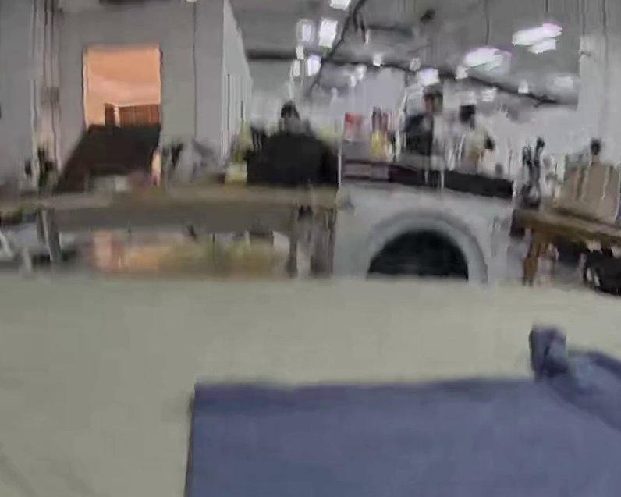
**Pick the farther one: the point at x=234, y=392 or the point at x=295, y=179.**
The point at x=295, y=179

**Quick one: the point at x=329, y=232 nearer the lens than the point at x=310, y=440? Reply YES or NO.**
NO

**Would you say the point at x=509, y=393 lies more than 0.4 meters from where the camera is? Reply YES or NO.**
YES

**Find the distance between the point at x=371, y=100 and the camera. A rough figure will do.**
7.8 meters

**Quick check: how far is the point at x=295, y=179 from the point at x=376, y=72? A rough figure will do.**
7.2 meters

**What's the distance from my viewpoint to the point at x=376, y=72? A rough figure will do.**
7.7 meters

